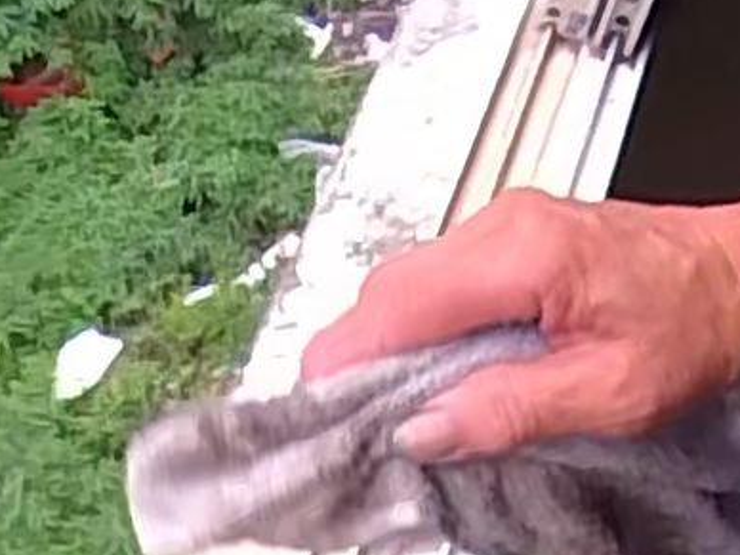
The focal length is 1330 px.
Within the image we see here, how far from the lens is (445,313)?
0.38 m

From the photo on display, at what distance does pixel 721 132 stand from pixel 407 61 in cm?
105.4

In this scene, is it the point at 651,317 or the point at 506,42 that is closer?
the point at 651,317

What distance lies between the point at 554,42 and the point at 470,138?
6.9cm

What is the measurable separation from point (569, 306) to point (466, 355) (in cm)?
3.2

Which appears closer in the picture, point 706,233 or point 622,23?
point 706,233

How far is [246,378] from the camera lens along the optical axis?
637 millimetres

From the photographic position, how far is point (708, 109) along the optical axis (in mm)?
1690

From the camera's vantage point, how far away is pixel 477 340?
38.4cm

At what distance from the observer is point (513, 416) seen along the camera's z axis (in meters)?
0.37

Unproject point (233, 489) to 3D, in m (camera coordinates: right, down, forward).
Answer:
(-0.039, 0.060, 0.387)

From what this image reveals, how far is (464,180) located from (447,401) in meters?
0.32

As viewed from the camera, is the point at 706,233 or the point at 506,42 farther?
the point at 506,42

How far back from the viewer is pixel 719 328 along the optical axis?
375 mm

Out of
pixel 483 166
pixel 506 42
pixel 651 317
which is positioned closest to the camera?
pixel 651 317

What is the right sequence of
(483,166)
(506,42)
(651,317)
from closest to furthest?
1. (651,317)
2. (483,166)
3. (506,42)

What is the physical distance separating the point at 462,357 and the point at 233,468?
0.242 feet

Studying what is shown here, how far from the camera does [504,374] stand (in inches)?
14.93

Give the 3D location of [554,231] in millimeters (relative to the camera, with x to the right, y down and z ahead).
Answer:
(52, -13, 378)

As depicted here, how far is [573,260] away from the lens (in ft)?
1.22

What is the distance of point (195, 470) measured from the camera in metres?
0.40

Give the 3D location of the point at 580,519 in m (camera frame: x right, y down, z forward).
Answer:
(0.063, 0.072, 0.412)
